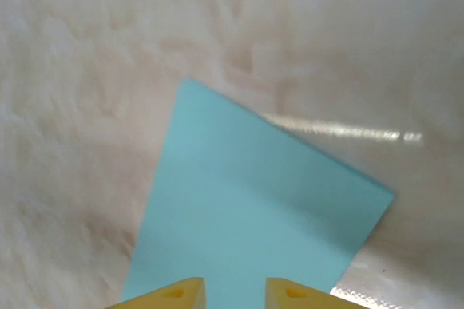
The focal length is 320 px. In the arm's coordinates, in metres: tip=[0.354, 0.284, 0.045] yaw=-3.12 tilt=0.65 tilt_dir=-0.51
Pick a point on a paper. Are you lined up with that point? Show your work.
Paper: at (248, 205)
Where the gripper would land, going straight down: (285, 253)
Offset right in the image ≈ -0.017 m
Offset up in the image ≈ 0.017 m
Image right, in the arm's axes = (cos(yaw), sin(yaw)) = (cos(-3.12), sin(-3.12)) = (-1.000, -0.022)
Image up, in the arm's axes = (-sin(yaw), cos(yaw)) = (0.022, -1.000)
Move = offset right × image right + offset up × image up = -0.017 × (-1.000, -0.022) + 0.017 × (0.022, -1.000) = (0.017, -0.017) m
New position = tip + move = (0.354, 0.284) + (0.017, -0.017) = (0.371, 0.267) m
Distance to move = √(0.017² + (-0.017)²) = 0.024 m
Lined up (within 0.02 m)? 0.024 ≥ 0.02, so no
